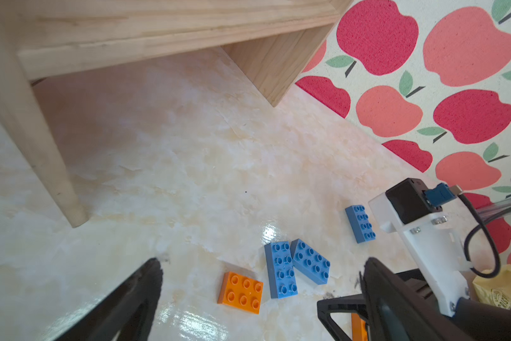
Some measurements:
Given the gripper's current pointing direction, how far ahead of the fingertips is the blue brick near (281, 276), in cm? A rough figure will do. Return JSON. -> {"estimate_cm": 12}
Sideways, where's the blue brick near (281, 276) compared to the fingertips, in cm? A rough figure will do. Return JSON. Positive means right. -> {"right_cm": 2}
